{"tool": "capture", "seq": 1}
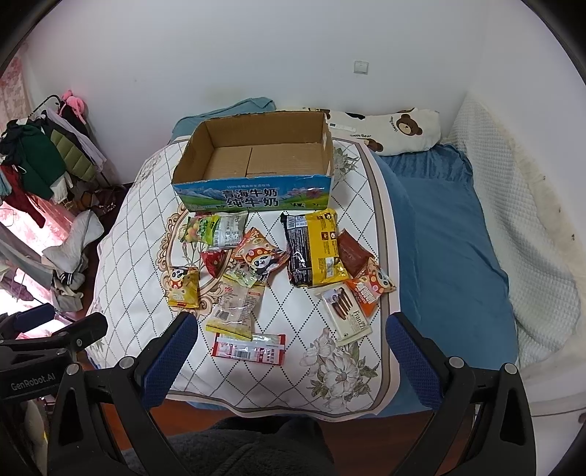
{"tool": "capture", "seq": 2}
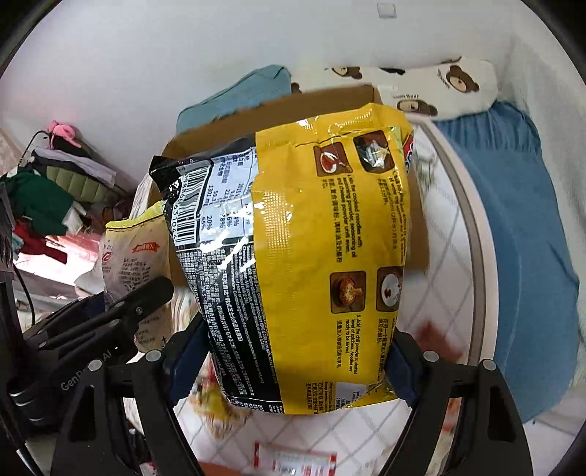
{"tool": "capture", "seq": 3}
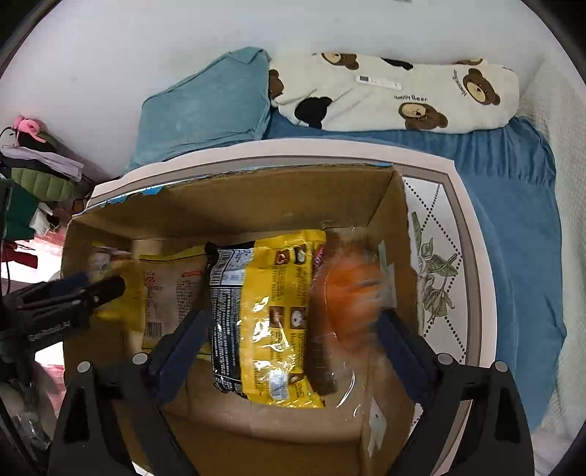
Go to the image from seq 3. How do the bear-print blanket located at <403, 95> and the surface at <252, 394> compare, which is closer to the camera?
The surface at <252, 394>, it seems.
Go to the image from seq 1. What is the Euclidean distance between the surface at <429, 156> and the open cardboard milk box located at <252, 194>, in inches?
Around 43.5 inches, point to point.
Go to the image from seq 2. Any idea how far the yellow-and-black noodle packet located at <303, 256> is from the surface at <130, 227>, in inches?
Best guess: 5.9 inches.
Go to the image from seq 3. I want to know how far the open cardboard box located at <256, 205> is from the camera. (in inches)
About 6.5 inches.
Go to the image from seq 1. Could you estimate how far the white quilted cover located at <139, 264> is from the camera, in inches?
16.6 inches, roughly.
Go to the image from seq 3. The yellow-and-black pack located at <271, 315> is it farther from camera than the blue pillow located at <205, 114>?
no
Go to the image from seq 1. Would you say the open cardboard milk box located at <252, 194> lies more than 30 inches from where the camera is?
no
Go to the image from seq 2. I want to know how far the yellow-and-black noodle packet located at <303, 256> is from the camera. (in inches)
Depth: 3.2 inches.
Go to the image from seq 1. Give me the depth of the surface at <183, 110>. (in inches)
47.1 inches.
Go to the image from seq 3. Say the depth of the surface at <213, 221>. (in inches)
Estimated at 7.8 inches.
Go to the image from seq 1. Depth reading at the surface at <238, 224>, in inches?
Its depth is about 17.9 inches.
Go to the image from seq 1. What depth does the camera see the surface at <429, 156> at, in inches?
The depth is 40.4 inches.
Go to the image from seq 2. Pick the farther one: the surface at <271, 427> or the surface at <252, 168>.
The surface at <271, 427> is farther.
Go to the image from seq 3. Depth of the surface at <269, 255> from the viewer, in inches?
Close to 7.7 inches.
